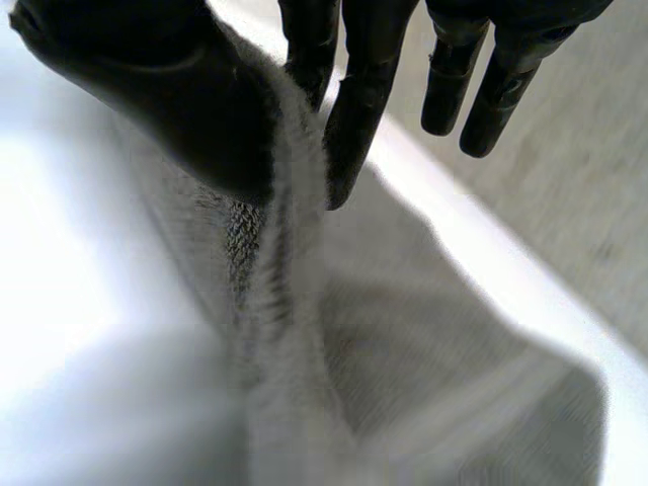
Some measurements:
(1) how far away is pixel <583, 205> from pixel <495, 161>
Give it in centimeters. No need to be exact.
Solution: Roughly 15 centimeters
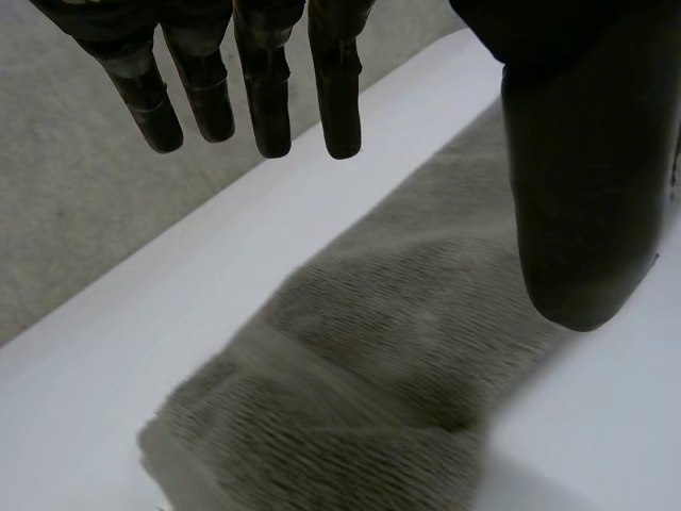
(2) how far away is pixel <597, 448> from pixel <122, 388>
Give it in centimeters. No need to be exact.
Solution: Roughly 33 centimeters
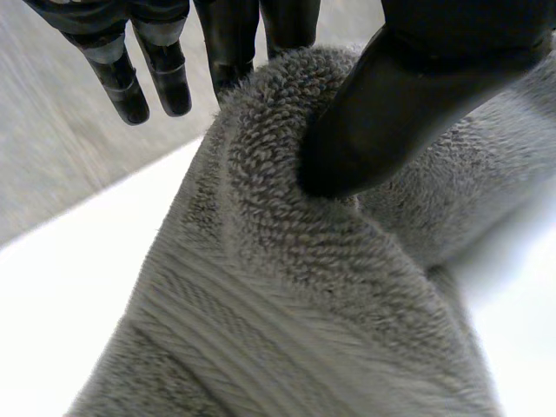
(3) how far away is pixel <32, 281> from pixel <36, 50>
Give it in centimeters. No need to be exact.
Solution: Roughly 37 centimeters
